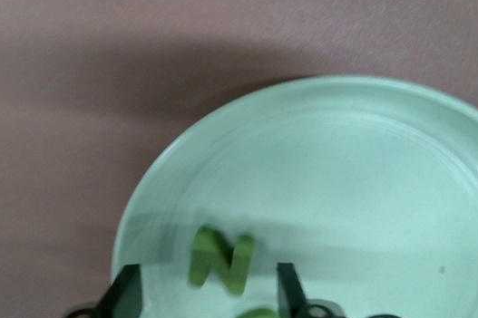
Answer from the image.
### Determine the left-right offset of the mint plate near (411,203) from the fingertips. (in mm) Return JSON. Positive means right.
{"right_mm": 95}

